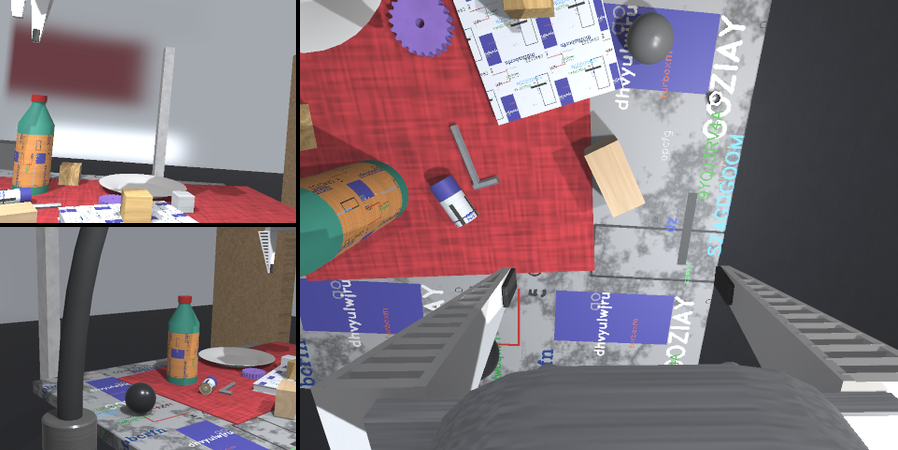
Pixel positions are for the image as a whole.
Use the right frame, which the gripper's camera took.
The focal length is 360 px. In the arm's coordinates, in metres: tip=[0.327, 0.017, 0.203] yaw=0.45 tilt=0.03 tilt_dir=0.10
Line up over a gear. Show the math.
Gear: at (426, 34)
Spot straight below the gripper: (598, 176)
Gap right in the picture: about -0.156 m
Gap up in the picture: about 0.124 m
Picture right, in the arm's axes = (cos(yaw), sin(yaw)) = (cos(0.45), sin(0.45)) = (0.900, 0.435)
Picture up, in the arm's axes = (-sin(yaw), cos(yaw)) = (-0.435, 0.900)
Move = gap right * picture right + gap up * picture up = -0.156 * (0.900, 0.435) + 0.124 * (-0.435, 0.900) = (-0.194, 0.044) m
New position = tip + move = (0.327, 0.017) + (-0.194, 0.044) = (0.133, 0.061) m
Length of the move = sqrt((-0.194)^2 + 0.044^2) = 0.199 m
Lined up already (within 0.02 m)? 0.199 >= 0.02, so no
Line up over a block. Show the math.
Block: at (613, 175)
Spot straight below the gripper: (598, 176)
Gap right in the picture: about 0.013 m
Gap up in the picture: about 0.000 m
Picture right, in the arm's axes = (cos(yaw), sin(yaw)) = (cos(0.45), sin(0.45)) = (0.900, 0.435)
Picture up, in the arm's axes = (-sin(yaw), cos(yaw)) = (-0.435, 0.900)
Move = gap right * picture right + gap up * picture up = 0.013 * (0.900, 0.435) + 0.000 * (-0.435, 0.900) = (0.012, 0.006) m
New position = tip + move = (0.327, 0.017) + (0.012, 0.006) = (0.339, 0.023) m
Length of the move = sqrt(0.012^2 + 0.006^2) = 0.013 m
Lined up already (within 0.02 m)? 0.013 < 0.02, so yes
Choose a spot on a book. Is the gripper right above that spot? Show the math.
Book: at (540, 56)
Spot straight below the gripper: (598, 176)
Gap right in the picture: about -0.053 m
Gap up in the picture: about 0.107 m
Picture right, in the arm's axes = (cos(yaw), sin(yaw)) = (cos(0.45), sin(0.45)) = (0.900, 0.435)
Picture up, in the arm's axes = (-sin(yaw), cos(yaw)) = (-0.435, 0.900)
Move = gap right * picture right + gap up * picture up = -0.053 * (0.900, 0.435) + 0.107 * (-0.435, 0.900) = (-0.094, 0.073) m
New position = tip + move = (0.327, 0.017) + (-0.094, 0.073) = (0.233, 0.090) m
Length of the move = sqrt((-0.094)^2 + 0.073^2) = 0.119 m
Lined up (within 0.02 m)? 0.119 >= 0.02, so no
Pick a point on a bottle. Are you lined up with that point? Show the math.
Bottle: at (346, 209)
Spot straight below the gripper: (598, 176)
Gap right in the picture: about -0.207 m
Gap up in the picture: about -0.014 m
Picture right, in the arm's axes = (cos(yaw), sin(yaw)) = (cos(0.45), sin(0.45)) = (0.900, 0.435)
Picture up, in the arm's axes = (-sin(yaw), cos(yaw)) = (-0.435, 0.900)
Move = gap right * picture right + gap up * picture up = -0.207 * (0.900, 0.435) + (-0.014) * (-0.435, 0.900) = (-0.180, -0.103) m
New position = tip + move = (0.327, 0.017) + (-0.180, -0.103) = (0.147, -0.086) m
Length of the move = sqrt((-0.180)^2 + (-0.103)^2) = 0.207 m
Lined up (within 0.02 m)? 0.207 >= 0.02, so no
